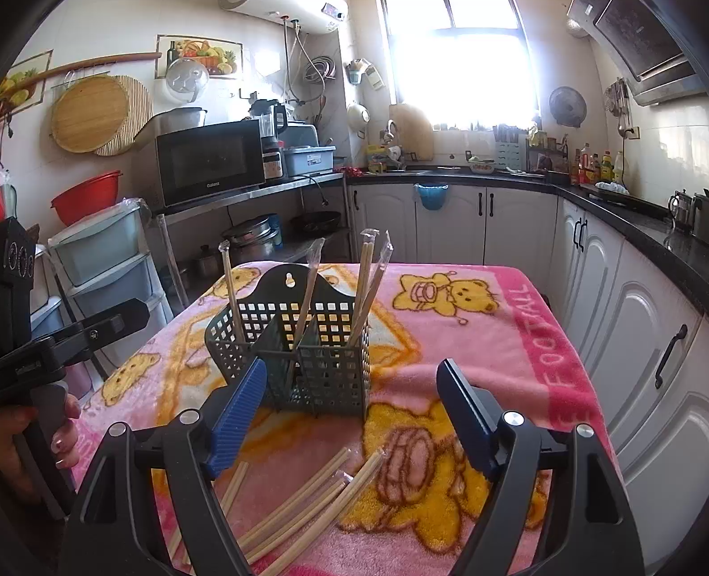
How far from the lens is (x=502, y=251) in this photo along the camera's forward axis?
4.471 feet

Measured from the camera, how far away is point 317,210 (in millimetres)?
1825

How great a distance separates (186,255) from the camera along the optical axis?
3.711 feet

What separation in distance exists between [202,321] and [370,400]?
411 mm

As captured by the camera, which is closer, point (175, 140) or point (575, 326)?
point (175, 140)

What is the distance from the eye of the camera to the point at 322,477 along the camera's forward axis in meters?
0.220

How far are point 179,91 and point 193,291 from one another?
990mm

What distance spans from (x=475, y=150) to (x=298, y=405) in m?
1.978

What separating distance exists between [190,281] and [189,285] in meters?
0.022

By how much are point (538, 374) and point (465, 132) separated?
1.898m

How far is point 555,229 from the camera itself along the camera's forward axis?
3.760ft

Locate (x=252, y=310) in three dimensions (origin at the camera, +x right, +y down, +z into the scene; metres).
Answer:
(-0.128, 0.028, 0.328)

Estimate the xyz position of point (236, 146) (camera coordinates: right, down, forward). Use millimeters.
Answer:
(-418, -506, 822)

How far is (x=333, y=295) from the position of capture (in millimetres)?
305

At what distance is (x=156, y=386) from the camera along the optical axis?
1.123ft

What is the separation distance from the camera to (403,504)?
0.188m

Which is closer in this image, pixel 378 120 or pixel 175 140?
pixel 175 140

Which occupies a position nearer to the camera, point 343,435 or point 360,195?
point 343,435

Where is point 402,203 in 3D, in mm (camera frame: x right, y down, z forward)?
(280, -489, 1533)

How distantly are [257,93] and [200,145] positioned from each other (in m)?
0.896

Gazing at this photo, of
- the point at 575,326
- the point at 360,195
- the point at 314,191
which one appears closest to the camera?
the point at 575,326

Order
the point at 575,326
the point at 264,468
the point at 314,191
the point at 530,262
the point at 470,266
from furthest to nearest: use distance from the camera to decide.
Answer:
1. the point at 314,191
2. the point at 530,262
3. the point at 575,326
4. the point at 470,266
5. the point at 264,468

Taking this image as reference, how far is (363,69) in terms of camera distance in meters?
1.582
